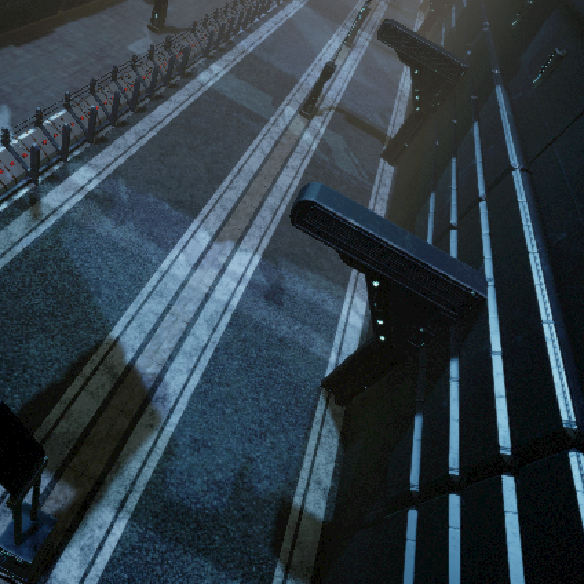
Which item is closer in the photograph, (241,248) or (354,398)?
(354,398)

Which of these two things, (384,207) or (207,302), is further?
(384,207)

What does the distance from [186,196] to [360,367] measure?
708cm

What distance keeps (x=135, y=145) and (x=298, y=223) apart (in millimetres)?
8280

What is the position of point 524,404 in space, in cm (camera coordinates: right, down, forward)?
(288, 135, 598)

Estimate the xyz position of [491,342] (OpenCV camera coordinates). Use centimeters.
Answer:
(303, 71, 718)

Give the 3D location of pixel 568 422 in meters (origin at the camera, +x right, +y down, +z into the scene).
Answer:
(3.02, 1.38, 5.33)

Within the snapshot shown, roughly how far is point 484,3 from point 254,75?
11.5 m

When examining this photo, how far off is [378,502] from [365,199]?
11348 mm

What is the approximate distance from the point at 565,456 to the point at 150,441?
6.92m

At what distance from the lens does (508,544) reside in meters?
5.30

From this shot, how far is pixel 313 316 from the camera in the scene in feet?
41.2

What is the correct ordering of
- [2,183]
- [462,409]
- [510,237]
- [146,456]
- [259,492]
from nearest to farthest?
[462,409] → [510,237] → [146,456] → [259,492] → [2,183]

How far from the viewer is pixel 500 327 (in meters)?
7.35

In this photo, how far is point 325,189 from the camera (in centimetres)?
756

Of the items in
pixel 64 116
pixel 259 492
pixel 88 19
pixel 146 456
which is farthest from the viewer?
pixel 88 19

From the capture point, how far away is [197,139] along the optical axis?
1474 cm

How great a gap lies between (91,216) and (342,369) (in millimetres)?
7432

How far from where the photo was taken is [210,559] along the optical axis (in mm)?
8386

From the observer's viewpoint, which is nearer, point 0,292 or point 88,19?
point 0,292

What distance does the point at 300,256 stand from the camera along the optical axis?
13670 millimetres

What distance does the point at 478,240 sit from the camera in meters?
9.05

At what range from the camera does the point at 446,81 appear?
642 inches
